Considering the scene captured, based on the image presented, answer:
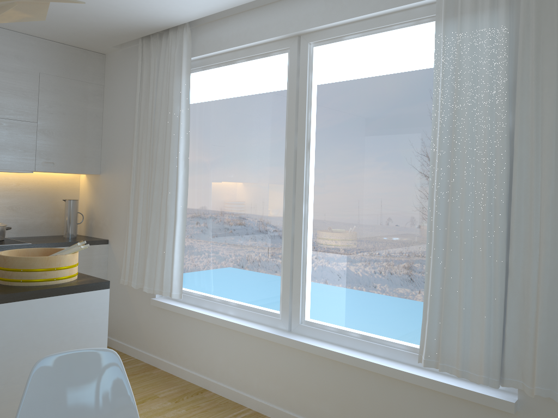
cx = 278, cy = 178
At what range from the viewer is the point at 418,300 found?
257 centimetres

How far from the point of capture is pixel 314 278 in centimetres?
302

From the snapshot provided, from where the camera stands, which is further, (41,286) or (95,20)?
(95,20)

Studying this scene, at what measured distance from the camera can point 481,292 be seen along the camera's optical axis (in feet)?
7.06

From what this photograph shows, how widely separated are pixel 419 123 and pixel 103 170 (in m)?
3.11

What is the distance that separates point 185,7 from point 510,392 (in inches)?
118

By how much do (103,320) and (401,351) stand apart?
1570mm

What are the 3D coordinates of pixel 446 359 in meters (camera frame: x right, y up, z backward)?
(0.78, -0.84, -2.24)

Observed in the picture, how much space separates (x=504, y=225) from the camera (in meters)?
2.12

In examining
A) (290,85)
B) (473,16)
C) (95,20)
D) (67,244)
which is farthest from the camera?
(67,244)

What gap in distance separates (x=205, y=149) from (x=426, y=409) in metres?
2.32

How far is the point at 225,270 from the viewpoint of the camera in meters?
3.54

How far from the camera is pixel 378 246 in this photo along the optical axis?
274 cm

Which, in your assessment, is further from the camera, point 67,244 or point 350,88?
point 67,244

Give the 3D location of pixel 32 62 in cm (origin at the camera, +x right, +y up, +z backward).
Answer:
(-210, 99, -411)

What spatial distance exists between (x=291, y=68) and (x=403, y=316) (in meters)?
1.68

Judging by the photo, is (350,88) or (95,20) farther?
(95,20)

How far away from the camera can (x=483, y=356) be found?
2106mm

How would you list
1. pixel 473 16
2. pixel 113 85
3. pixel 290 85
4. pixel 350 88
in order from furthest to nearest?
1. pixel 113 85
2. pixel 290 85
3. pixel 350 88
4. pixel 473 16

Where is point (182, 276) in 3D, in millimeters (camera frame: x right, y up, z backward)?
(-726, -738, -3641)

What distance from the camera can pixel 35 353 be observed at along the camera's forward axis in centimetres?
220

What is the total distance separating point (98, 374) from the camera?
1.58 metres

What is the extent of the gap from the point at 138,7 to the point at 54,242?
6.86ft
